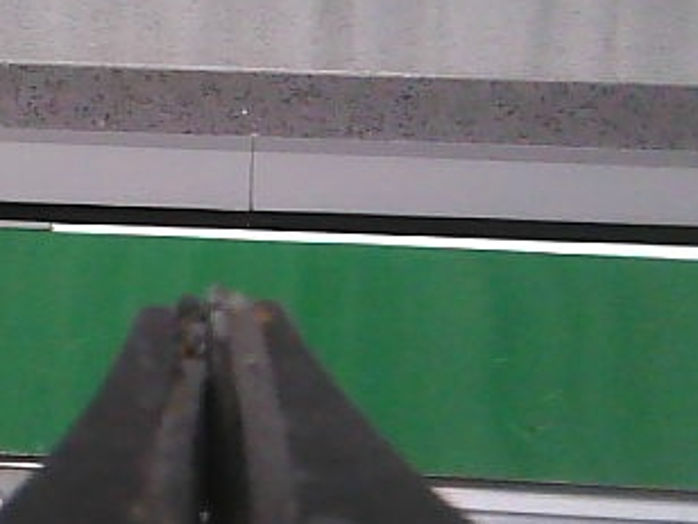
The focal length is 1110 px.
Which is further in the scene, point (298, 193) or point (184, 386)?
point (298, 193)

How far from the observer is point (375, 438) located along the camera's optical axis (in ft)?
0.302

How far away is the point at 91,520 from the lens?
7.7cm

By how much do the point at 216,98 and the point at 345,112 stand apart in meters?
0.071

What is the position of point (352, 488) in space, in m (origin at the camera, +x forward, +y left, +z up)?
(0.083, 0.000, -0.016)

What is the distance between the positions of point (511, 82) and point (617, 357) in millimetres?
234

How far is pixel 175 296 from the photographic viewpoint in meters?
0.420

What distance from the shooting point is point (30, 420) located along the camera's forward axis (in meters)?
0.342

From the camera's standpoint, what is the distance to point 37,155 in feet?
2.006

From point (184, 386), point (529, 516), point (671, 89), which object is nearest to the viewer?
point (184, 386)

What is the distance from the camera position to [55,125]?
0.600m

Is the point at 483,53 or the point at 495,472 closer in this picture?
the point at 495,472

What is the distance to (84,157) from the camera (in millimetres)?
615

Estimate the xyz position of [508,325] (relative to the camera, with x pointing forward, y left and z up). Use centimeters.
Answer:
(42.2, -5.7, -2.2)

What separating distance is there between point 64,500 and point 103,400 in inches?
0.77

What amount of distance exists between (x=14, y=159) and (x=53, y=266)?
0.204 metres

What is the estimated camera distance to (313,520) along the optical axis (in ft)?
0.252

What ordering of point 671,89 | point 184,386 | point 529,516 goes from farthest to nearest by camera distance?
point 671,89
point 529,516
point 184,386

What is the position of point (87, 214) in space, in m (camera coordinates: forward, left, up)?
(0.634, 0.151, 0.026)

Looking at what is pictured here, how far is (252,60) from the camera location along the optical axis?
605mm

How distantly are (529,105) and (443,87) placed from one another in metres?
0.048

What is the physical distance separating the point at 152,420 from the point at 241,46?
21.64 inches

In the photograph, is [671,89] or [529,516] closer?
[529,516]
